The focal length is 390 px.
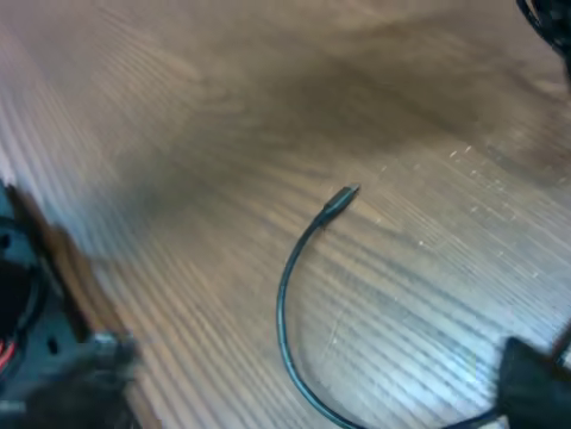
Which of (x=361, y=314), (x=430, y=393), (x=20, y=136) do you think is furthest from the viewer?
(x=20, y=136)

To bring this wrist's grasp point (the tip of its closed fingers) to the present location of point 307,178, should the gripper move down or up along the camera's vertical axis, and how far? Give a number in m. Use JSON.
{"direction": "up", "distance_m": 0.062}

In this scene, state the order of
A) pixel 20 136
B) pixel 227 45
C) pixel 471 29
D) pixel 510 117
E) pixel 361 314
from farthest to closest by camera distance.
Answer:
pixel 20 136 > pixel 227 45 > pixel 471 29 > pixel 510 117 > pixel 361 314

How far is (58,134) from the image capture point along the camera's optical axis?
0.42 metres

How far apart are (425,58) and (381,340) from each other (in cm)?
23.0

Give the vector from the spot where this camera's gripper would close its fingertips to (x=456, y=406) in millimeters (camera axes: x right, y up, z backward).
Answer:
(83, -69, -104)

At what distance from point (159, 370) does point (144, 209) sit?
0.13 metres

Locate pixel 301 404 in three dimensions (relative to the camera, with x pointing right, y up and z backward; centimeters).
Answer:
(1.0, -11.1, -22.5)

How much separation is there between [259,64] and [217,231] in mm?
174

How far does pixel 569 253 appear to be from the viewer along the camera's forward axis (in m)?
0.21

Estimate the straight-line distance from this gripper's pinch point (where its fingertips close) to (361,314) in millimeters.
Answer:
150

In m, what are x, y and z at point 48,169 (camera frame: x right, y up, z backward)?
(-0.230, 0.044, -0.397)

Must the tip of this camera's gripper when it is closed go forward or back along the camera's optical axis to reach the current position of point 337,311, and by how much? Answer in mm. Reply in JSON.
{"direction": "forward", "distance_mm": 148}

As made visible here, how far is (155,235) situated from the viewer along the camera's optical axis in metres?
0.32

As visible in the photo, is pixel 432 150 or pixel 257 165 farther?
pixel 257 165

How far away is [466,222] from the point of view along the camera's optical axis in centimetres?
24.1

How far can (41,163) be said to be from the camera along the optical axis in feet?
1.32

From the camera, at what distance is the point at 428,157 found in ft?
0.89

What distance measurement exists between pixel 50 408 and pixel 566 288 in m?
0.24

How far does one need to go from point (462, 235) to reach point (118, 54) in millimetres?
419

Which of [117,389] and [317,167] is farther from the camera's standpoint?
[317,167]

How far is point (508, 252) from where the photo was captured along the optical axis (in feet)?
0.74

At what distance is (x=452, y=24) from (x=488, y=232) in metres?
0.20

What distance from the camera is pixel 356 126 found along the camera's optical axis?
0.30 m

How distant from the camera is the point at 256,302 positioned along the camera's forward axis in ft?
0.86

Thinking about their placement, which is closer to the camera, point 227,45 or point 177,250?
point 177,250

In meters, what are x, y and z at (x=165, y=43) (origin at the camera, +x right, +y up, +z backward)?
(-0.130, 0.188, -0.435)
